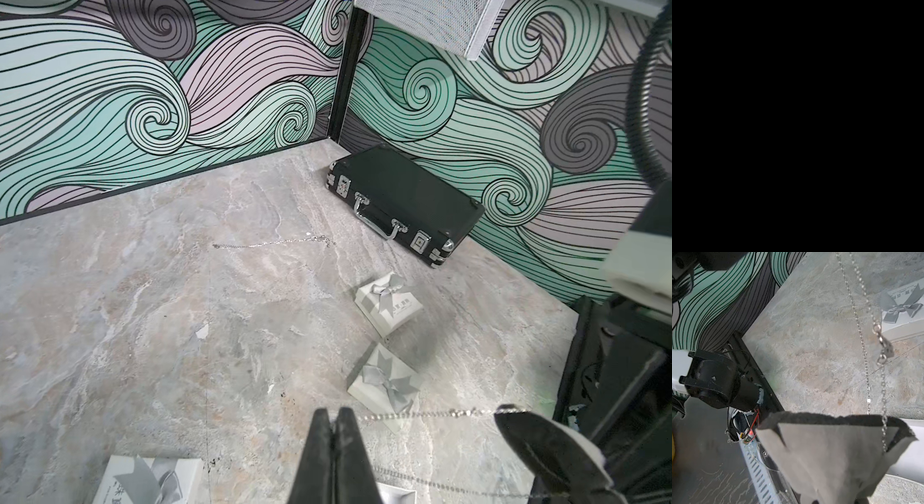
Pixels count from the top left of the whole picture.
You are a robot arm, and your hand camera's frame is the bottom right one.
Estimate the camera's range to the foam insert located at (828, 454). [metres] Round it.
Close to 0.08 m.
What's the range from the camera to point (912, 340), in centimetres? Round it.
About 31 cm.
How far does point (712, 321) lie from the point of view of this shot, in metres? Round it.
It's about 0.69 m away.
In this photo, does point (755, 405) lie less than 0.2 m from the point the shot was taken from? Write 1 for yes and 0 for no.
0
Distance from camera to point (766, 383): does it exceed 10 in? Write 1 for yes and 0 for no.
1
